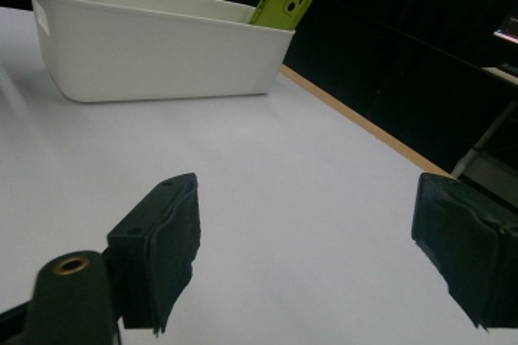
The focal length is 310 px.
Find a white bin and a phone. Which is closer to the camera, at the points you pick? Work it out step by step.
White bin: at (131, 49), depth ≈ 28.9 cm
Phone: at (274, 16), depth ≈ 41.5 cm
Compare the depths: 28.9 < 41.5
Closer: white bin
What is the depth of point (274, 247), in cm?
23.3
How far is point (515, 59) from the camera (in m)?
1.379
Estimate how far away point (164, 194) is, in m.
0.082
